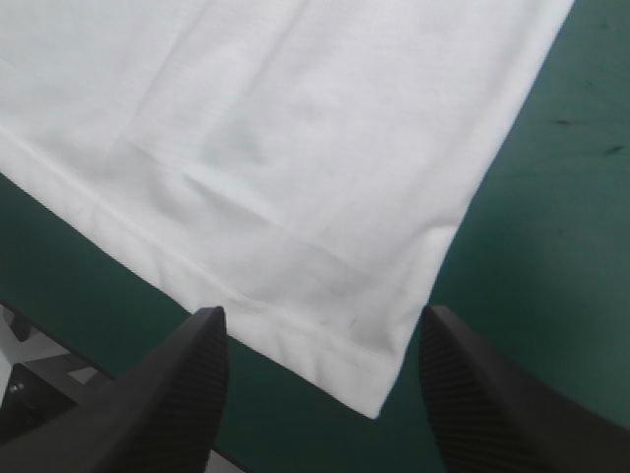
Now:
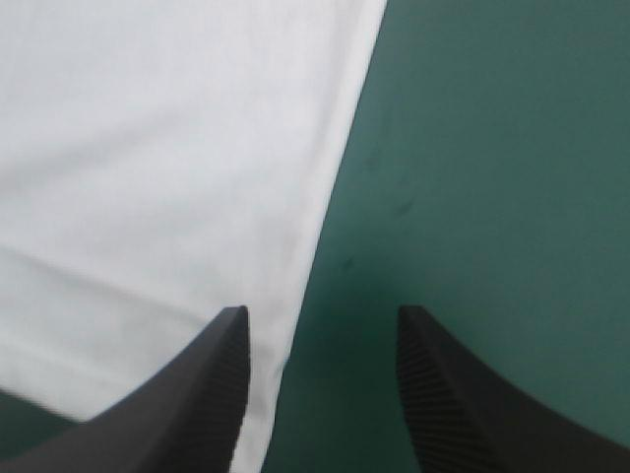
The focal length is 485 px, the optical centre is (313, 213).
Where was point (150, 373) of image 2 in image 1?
[342, 242]
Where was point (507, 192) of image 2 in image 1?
out of view
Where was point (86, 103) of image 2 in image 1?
out of view
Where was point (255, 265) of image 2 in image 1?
[480, 146]
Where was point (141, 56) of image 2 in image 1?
out of view
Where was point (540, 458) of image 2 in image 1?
on the gripper
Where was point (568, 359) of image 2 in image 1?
out of view
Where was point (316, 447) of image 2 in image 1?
[515, 358]
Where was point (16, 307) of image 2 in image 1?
[219, 154]
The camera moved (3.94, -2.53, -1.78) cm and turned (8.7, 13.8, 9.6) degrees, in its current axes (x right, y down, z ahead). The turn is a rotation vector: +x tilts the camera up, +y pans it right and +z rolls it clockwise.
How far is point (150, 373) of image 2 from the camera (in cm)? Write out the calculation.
In image 1: (342, 242)
Lens distortion: small
Corrected for the turn = (342, 242) rotated by (-8.7, -13.8, -9.6) degrees = (235, 323)
Disparity in x = 235 - 150 = 85 px
Pixels from centre = 235 - 313 = -78 px
Depth = (focal length * move right - pixels from centre * move ahead) / disparity = (485 * 3.94 - (-78) * (-1.78)) / 85 = (1910.9 - 138.84) / 85 = 1772.06 / 85 = 20.8 cm
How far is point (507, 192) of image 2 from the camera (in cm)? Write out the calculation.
In image 1: out of view, so can't triangulate
Estimated depth ≈ 20.5 cm
